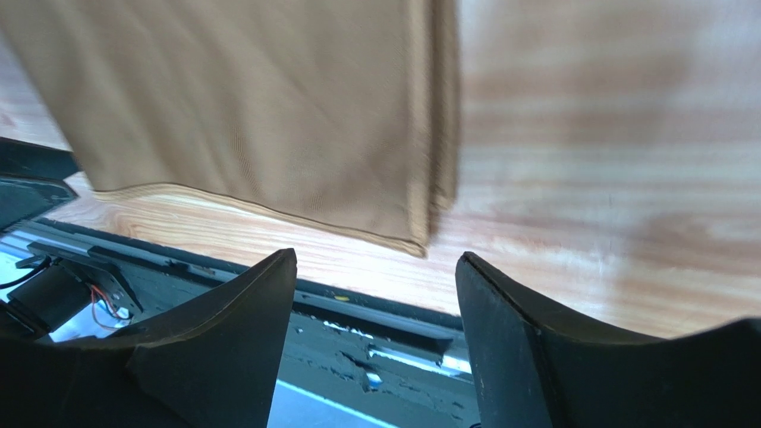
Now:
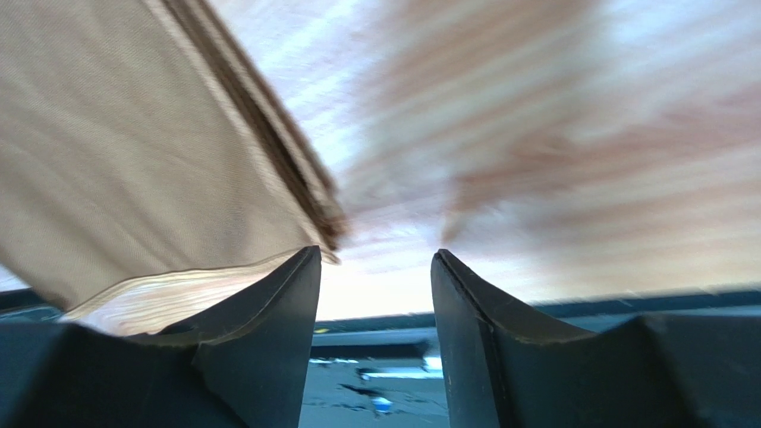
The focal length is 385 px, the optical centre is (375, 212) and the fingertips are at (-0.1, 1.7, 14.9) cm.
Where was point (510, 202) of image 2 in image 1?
[619, 259]
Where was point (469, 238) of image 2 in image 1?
[559, 273]
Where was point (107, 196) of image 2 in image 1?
[211, 108]
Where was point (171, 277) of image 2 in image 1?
[226, 200]
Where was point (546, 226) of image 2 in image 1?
[637, 288]
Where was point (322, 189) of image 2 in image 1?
[449, 187]
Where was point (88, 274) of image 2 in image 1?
[134, 164]
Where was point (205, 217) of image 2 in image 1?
[307, 168]
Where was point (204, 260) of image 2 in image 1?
[277, 202]
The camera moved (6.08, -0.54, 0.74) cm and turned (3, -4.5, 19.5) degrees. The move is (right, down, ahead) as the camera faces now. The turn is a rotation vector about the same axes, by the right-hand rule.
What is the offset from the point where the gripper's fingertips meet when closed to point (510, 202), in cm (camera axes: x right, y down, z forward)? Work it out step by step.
In image 1: (619, 259)
Lens distortion: small
Without the rotation = (619, 259) rotated by (-3, 4.5, -19.5) degrees = (669, 188)
Parallax in x = 669 - 510 = 159 px
Pixels from centre = 669 - 375 = 294 px
Depth = (focal length * move right - pixels from centre * move ahead) / parallax = (385 * 6.08 - 294 * 0.74) / 159 = (2340.8 - 217.56) / 159 = 2123.24 / 159 = 13.4 cm
Right of the camera = (x - centre x) * depth / focal length = (510 - 375) * 13.4 / 385 = 4.7 cm
Down from the camera = (y - centre y) * depth / focal length = (202 - 212) * 13.4 / 385 = -0.3 cm
From the fingertips = (right, down, depth) - fingertips = (4.7, -0.3, 13.4) - (-0.1, 1.7, 14.9) = (4.8, -2.0, -1.5) cm
If I closed now, would that point be between the fingertips? no
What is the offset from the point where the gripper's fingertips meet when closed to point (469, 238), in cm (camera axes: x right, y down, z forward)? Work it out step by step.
In image 1: (559, 273)
Lens distortion: small
Without the rotation = (559, 273) rotated by (-3, 4.5, -19.5) degrees = (612, 223)
Parallax in x = 612 - 469 = 143 px
Pixels from centre = 612 - 375 = 237 px
Depth = (focal length * move right - pixels from centre * move ahead) / parallax = (385 * 6.08 - 237 * 0.74) / 143 = (2340.8 - 175.38) / 143 = 2165.42 / 143 = 15.1 cm
Right of the camera = (x - centre x) * depth / focal length = (469 - 375) * 15.1 / 385 = 3.7 cm
Down from the camera = (y - centre y) * depth / focal length = (238 - 212) * 15.1 / 385 = 1.0 cm
From the fingertips = (right, down, depth) - fingertips = (3.7, 1.0, 15.1) - (-0.1, 1.7, 14.9) = (3.8, -0.7, 0.2) cm
If I closed now, would that point be between the fingertips? maybe
